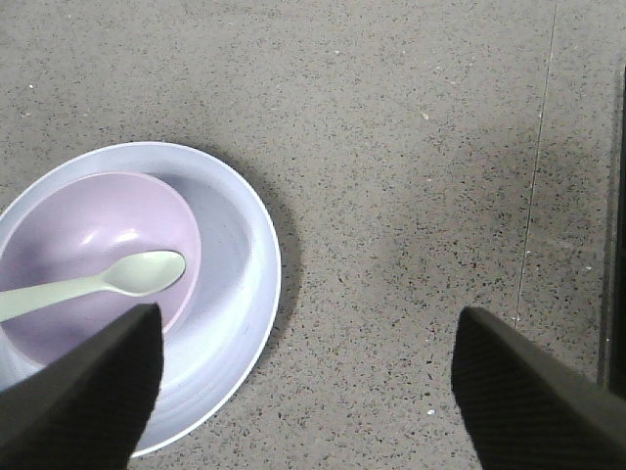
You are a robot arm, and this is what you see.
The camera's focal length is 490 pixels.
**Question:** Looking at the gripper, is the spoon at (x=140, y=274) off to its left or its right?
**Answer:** left

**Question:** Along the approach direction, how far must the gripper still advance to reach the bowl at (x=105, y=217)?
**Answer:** 23.4 cm

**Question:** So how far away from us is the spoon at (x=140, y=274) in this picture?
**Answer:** 34.0 cm

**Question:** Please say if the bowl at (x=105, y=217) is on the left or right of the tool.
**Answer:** left

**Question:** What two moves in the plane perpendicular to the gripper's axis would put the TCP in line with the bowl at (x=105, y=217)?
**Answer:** 15.0 cm to the left / 5.9 cm down

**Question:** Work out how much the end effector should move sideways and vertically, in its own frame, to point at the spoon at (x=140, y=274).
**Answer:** 11.8 cm to the left / 8.9 cm down

